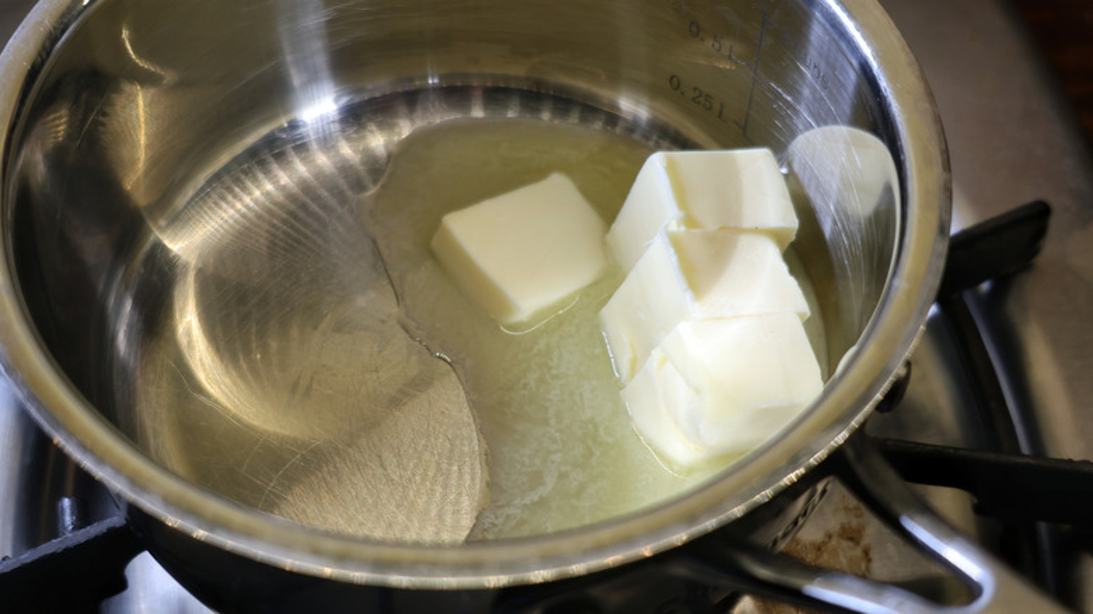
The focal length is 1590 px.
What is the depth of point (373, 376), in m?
0.312
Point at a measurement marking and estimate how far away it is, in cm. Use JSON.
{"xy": [753, 79], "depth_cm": 32.4}
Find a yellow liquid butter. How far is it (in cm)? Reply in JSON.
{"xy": [537, 363], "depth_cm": 31.0}
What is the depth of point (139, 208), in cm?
32.9
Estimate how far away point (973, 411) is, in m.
0.297
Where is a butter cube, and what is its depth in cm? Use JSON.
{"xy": [695, 289], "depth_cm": 29.2}
